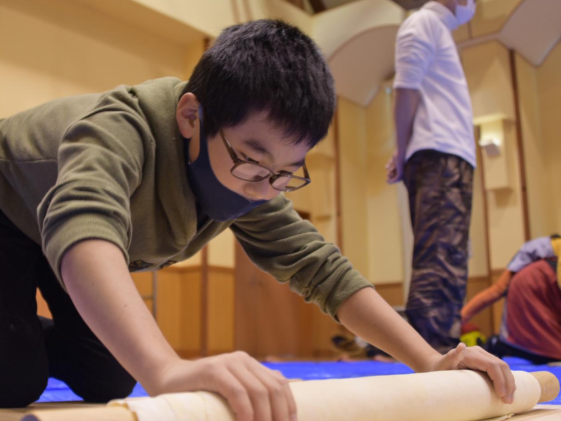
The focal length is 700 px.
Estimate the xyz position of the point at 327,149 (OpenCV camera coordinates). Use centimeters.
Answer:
(42, -54, 628)

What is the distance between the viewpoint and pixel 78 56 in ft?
16.2

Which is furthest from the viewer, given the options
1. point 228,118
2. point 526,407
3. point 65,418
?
point 526,407

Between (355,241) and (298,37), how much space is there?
18.1 feet

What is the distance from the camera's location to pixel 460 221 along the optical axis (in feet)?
7.98

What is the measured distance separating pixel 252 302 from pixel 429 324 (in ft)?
11.6

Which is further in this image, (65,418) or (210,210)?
(210,210)

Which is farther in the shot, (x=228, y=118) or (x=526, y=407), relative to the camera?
(x=526, y=407)

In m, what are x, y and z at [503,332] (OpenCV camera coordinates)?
(1.08, 0.59, 3.47)

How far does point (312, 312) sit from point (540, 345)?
335 centimetres

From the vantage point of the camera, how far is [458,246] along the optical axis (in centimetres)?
242

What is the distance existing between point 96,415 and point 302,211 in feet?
18.5

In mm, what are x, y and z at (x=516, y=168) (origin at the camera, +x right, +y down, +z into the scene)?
(1821, -325, 5507)

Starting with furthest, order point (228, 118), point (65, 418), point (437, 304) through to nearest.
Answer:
point (437, 304)
point (228, 118)
point (65, 418)

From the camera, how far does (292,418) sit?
0.63 metres

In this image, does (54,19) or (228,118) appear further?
(54,19)

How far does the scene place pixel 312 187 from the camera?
628 cm

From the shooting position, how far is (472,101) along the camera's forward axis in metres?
5.56

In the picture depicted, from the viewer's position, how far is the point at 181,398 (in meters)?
0.61

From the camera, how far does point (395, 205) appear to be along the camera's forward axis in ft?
21.2

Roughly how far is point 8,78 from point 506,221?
378cm

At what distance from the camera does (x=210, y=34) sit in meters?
5.57

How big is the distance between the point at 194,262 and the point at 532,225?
8.53 ft
